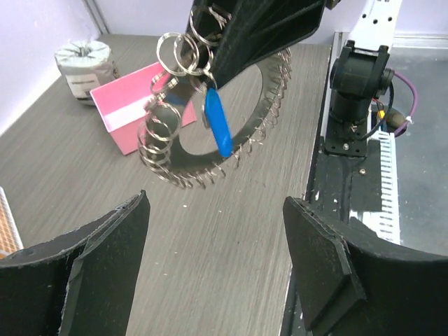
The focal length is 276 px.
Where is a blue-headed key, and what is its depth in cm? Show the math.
Pixel: (218, 125)
Edges: (206, 89), (227, 157)
Span in pixels = sqrt((227 - 206)^2 + (157 - 89)^2) = 71 px
Actual span ≈ 4.7 cm
Distance = focal length * actual span / span in pixels = 276 * 4.7 / 71 = 18.3 cm
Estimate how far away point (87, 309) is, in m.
0.078
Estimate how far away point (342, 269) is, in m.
0.081
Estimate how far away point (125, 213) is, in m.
0.115
